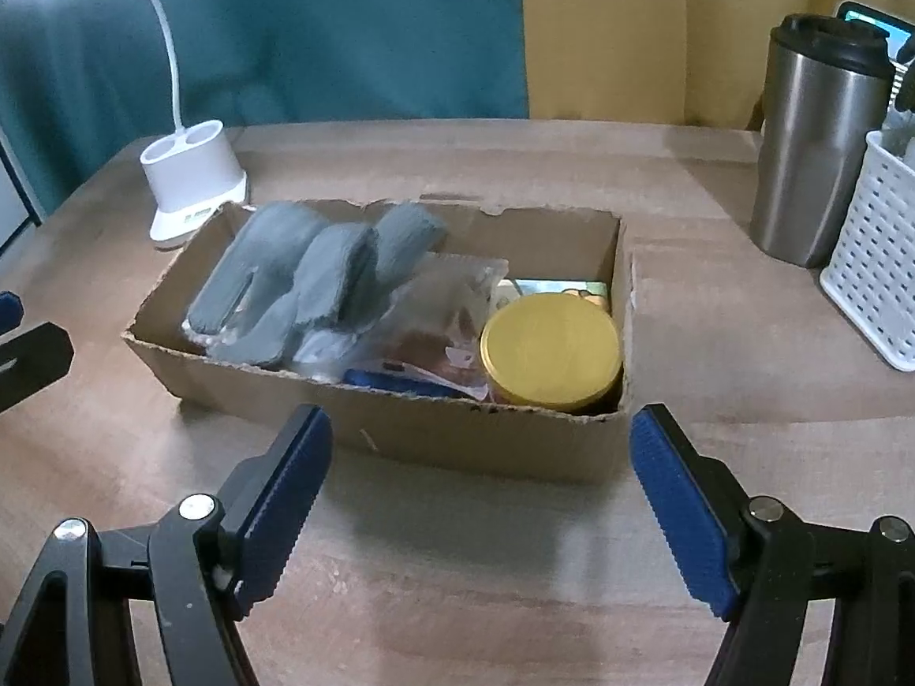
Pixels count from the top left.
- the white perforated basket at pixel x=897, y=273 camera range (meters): 0.204
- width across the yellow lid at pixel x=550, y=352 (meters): 0.055
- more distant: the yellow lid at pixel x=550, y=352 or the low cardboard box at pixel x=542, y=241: low cardboard box
